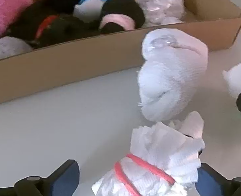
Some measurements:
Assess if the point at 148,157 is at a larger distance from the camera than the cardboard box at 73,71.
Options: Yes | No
No
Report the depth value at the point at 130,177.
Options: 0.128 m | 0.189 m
0.128 m
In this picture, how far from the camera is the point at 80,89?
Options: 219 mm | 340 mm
219 mm
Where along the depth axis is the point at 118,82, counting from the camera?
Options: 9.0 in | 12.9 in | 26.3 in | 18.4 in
9.0 in
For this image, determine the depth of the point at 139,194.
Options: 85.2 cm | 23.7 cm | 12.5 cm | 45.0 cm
12.5 cm
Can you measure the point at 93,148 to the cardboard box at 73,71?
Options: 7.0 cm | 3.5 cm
7.0 cm
